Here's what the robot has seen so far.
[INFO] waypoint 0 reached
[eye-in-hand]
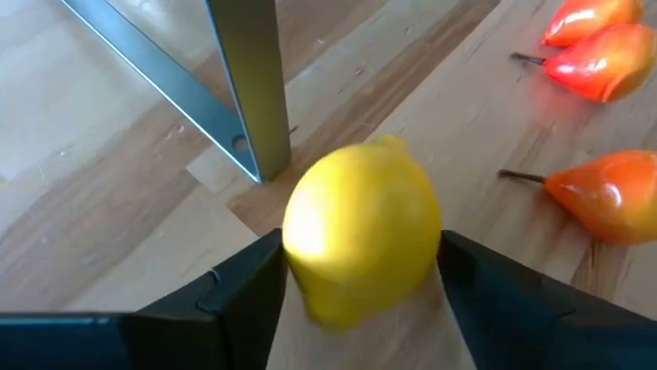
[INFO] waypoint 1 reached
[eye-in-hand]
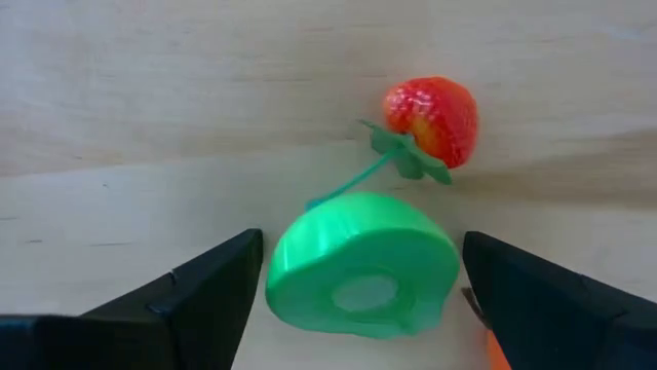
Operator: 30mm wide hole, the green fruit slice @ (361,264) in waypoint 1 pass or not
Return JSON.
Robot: {"value": false}
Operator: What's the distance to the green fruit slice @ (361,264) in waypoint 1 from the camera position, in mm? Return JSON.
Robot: {"value_mm": 87}
